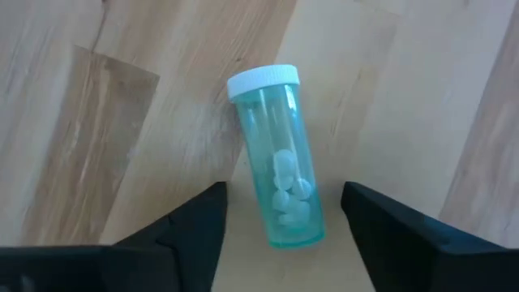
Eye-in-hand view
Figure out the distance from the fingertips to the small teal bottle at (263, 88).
0.045 meters

